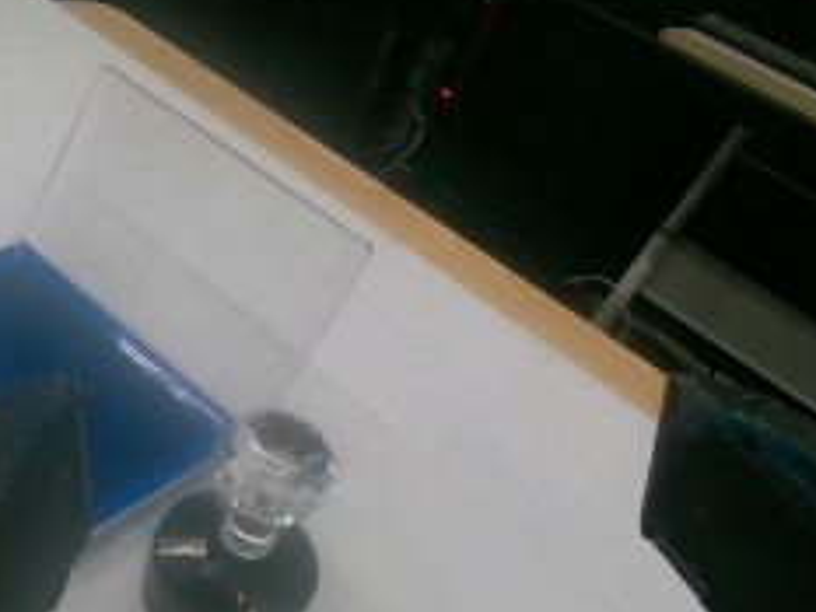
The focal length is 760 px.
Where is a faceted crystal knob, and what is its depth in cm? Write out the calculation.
Position in the image: (274, 459)
Endpoints: (227, 508), (317, 430)
Size in pixels = √((317 - 227)² + (508 - 430)²) = 119 px
Real size ≈ 3.2 cm
Distance = focal length · real size / size in pixels = 760 · 3.2 / 119 = 20.4 cm
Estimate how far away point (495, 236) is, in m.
2.00
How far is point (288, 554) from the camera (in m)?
0.24
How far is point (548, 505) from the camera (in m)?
0.34
